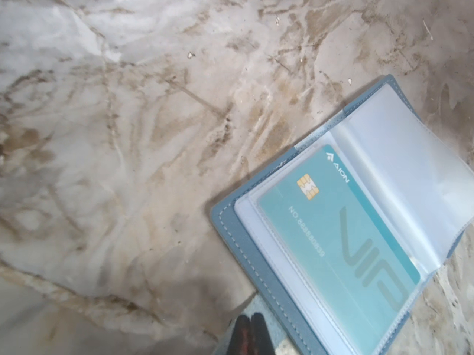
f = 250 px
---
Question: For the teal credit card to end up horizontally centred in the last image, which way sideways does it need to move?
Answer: left

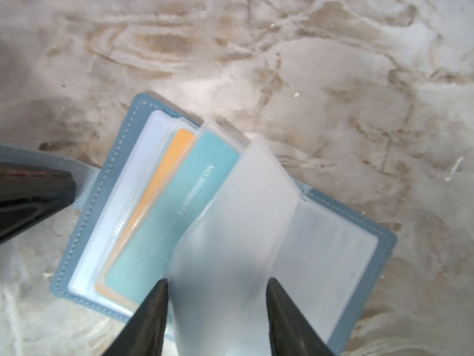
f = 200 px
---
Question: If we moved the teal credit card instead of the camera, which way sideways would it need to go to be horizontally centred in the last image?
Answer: right

